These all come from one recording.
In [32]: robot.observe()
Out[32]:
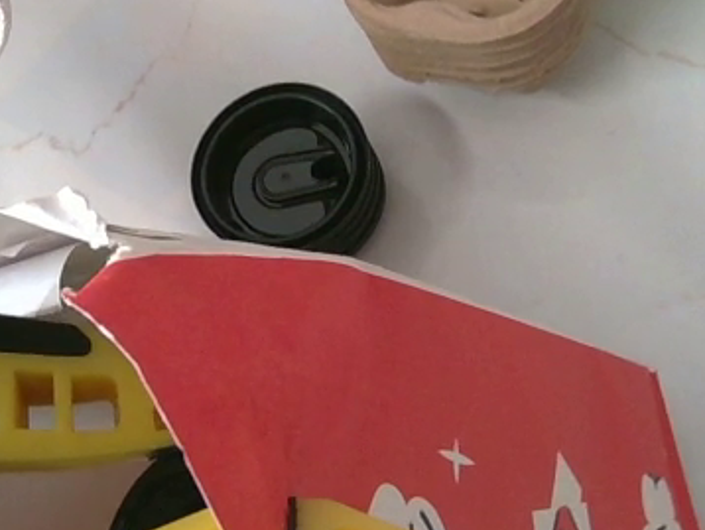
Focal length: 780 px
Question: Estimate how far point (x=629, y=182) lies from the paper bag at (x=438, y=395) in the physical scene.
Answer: 27.0 centimeters

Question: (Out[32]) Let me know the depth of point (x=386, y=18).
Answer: 33.9 centimeters

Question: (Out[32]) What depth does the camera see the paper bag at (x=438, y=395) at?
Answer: 13.1 centimeters

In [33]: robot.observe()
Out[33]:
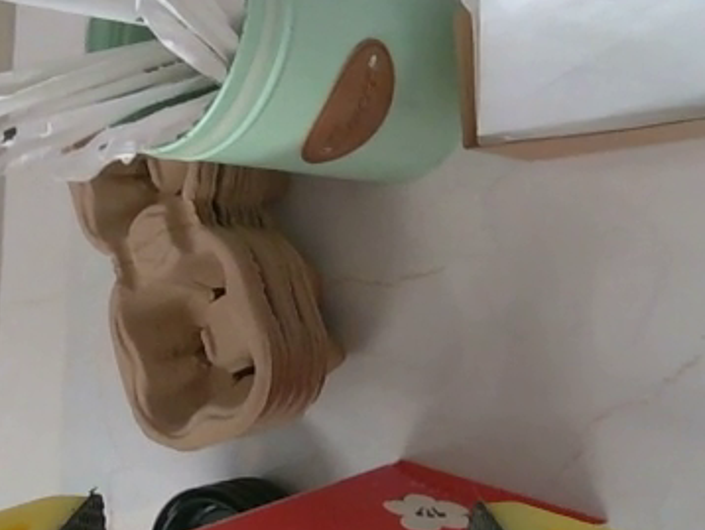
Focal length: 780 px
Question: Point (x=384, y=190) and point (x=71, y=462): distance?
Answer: 37.3 centimeters

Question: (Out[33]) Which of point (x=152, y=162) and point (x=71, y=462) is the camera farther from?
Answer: point (x=71, y=462)

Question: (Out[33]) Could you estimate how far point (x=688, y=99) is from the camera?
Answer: 27.8 centimeters

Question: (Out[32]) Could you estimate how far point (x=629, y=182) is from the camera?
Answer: 36.9 centimeters

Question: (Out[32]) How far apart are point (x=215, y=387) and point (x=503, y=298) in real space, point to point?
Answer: 30.0 centimeters

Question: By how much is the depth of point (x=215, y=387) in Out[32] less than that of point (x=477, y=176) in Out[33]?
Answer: 30.0 centimeters

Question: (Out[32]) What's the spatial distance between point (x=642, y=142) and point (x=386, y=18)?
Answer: 13.4 centimeters

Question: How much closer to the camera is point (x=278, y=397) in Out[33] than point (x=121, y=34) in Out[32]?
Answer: 17.2 centimeters

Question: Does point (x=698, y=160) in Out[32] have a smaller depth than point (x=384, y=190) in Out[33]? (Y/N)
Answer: Y

